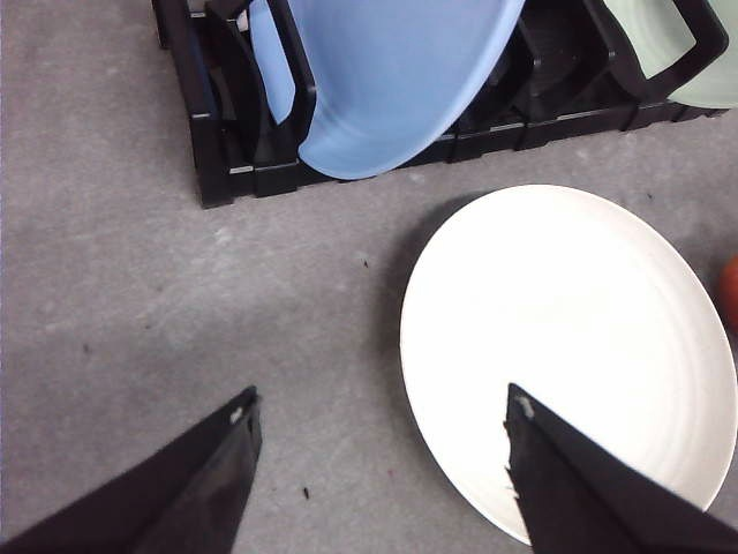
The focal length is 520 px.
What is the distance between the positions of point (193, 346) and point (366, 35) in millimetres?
186

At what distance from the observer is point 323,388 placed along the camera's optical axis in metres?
0.275

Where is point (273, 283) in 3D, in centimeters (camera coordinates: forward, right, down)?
(28.7, -6.1, 0.4)

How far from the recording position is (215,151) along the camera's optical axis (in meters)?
0.249

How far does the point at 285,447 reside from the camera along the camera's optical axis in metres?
0.261

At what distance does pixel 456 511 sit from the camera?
0.272 metres

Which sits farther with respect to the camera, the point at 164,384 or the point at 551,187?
the point at 551,187

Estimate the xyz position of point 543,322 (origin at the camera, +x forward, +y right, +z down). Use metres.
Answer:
(0.318, 0.097, 0.028)

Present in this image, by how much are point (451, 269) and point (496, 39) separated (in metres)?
0.148

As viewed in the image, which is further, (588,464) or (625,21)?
(625,21)

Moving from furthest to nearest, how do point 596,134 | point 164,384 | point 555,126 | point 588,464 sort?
point 596,134 > point 555,126 > point 164,384 > point 588,464

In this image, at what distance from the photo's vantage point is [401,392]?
286 mm

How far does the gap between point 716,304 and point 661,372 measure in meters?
0.078

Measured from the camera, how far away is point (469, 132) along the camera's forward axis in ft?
1.069

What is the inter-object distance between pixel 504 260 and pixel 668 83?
178 millimetres

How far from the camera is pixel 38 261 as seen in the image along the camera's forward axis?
0.855 feet

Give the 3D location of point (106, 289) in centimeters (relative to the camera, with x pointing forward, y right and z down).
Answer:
(26.4, -13.9, 0.6)

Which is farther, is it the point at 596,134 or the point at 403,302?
the point at 596,134

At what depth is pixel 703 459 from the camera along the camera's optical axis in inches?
11.59

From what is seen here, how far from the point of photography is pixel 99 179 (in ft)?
0.926

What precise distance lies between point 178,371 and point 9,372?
0.073 metres

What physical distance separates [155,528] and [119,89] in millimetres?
294

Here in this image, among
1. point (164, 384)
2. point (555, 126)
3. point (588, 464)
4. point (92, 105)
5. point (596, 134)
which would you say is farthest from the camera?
point (596, 134)
